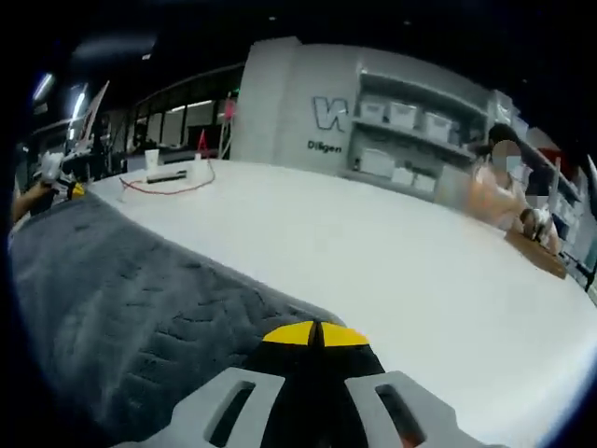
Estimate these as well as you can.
Of the two, the surface at (460, 155) and the surface at (236, 307), the farther is the surface at (460, 155).
In camera coordinates, the surface at (428, 258) has a depth of 0.8 ft.
From where the picture was taken, the surface at (451, 112) is about 5.3 ft away.
